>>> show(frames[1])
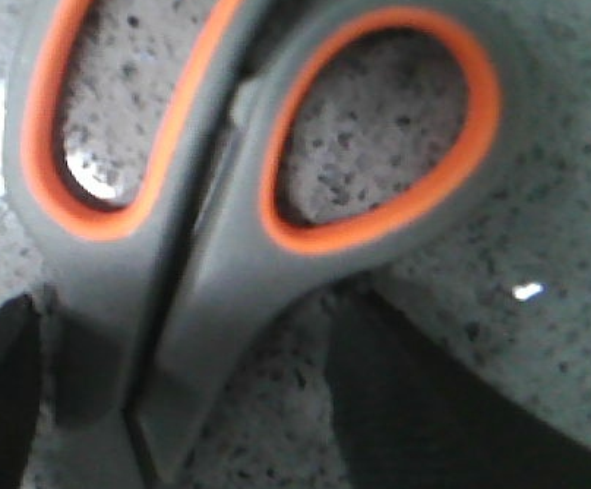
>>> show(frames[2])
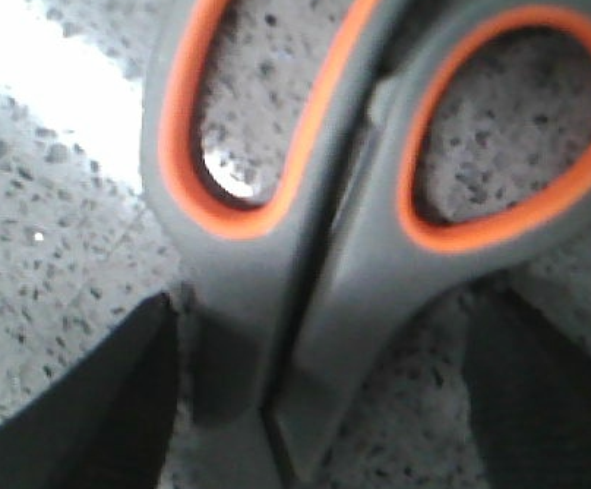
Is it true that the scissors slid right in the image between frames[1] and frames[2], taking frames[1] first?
yes
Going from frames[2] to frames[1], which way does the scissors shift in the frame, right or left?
left
